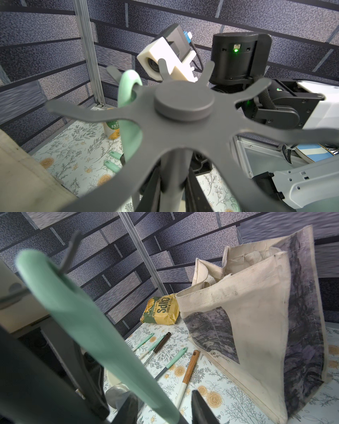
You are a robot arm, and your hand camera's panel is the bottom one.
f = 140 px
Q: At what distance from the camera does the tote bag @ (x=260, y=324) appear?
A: 24.1 centimeters
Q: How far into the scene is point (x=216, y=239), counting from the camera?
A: 49.8 centimeters
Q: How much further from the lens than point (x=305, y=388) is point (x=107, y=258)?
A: 43.0 centimeters
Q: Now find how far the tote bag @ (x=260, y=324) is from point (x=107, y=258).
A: 76.5 centimeters
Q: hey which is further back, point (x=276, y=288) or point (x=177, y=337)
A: point (x=177, y=337)
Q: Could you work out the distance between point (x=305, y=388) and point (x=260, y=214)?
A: 40.7 centimeters
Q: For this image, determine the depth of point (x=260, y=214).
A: 37.9 centimeters
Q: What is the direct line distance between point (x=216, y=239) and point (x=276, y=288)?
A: 37.8 centimeters
